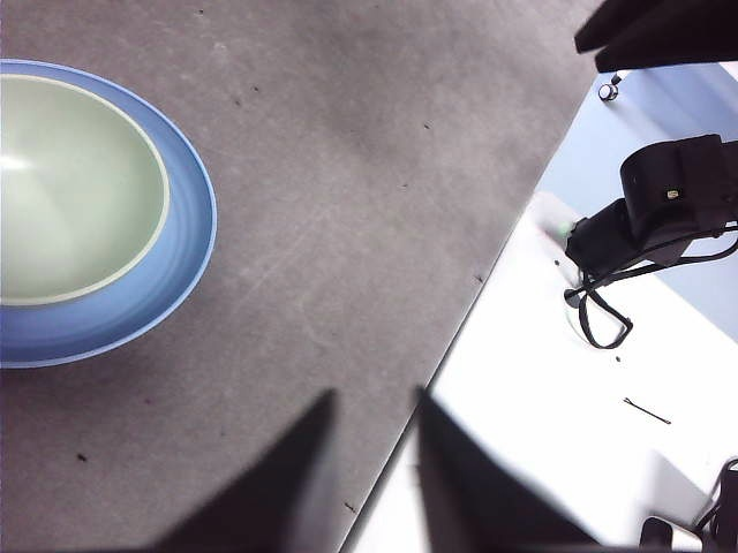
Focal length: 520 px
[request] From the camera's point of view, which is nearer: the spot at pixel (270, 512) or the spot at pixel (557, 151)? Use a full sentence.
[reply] Comparing how far the spot at pixel (270, 512) and the spot at pixel (557, 151) are from the camera, the nearer is the spot at pixel (270, 512).
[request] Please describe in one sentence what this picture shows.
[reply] A pale green bowl rests on a blue plate on a grey, speckled surface, with black robotic equipment and cables visible over a white and light blue area at the right.
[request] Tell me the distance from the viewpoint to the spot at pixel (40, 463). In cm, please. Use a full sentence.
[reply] From where the picture was taken, the spot at pixel (40, 463) is about 27.5 centimeters away.
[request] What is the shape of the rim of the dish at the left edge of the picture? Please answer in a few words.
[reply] Round, partly cut off
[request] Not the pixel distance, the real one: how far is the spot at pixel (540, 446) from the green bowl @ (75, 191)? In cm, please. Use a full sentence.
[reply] Between the spot at pixel (540, 446) and the green bowl @ (75, 191), the distance is 38.1 centimeters.
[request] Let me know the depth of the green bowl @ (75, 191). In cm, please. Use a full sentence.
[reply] The green bowl @ (75, 191) sits 33.2 centimeters from the camera.
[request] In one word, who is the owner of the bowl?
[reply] Indeterminable
